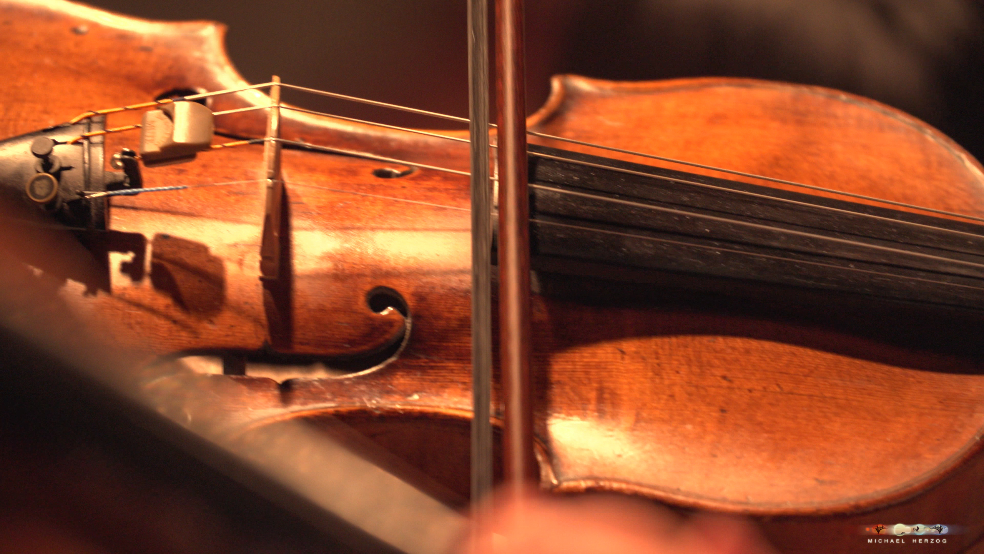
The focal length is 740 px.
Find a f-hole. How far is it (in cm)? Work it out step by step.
Location: (305, 362)
Opposite edges: (171, 358), (409, 330)
Span in the image = sqrt((409 - 171)^2 + (358 - 330)^2) = 240 px
Actual span ≈ 5.6 cm
Depth = focal length * actual span / span in the image = 740 * 5.6 / 240 = 17.3 cm
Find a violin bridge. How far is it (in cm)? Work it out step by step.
Location: (271, 189)
Opposite edges: (270, 278), (276, 77)
Span in the image = sqrt((276 - 270)^2 + (278 - 77)^2) = 201 px
Actual span ≈ 4.7 cm
Depth = focal length * actual span / span in the image = 740 * 4.7 / 201 = 17.3 cm
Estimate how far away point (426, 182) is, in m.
0.20
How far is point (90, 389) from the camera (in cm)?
14.3
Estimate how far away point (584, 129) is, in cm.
25.1
